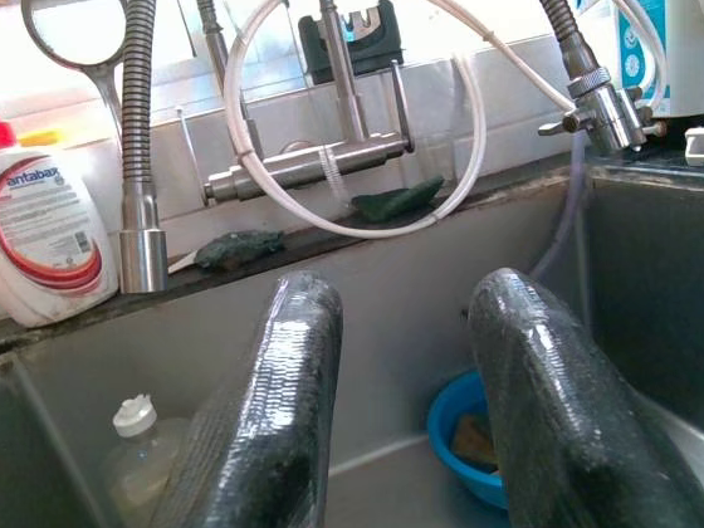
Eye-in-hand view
How far away does the spot at pixel (x=495, y=191) sit from the point where this was shot? Answer in millimeters.
459mm
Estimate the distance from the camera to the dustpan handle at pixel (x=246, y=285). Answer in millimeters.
I can't tell, because I don't see any dustpan handle.
